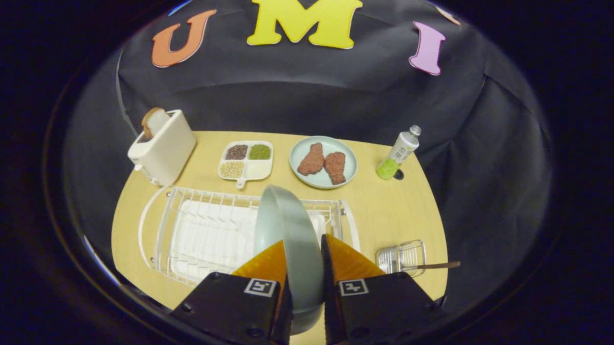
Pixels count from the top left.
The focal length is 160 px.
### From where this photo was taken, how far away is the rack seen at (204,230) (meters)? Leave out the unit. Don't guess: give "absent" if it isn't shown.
0.333

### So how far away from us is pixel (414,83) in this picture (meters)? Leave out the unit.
0.460

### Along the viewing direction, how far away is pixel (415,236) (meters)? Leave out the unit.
0.372

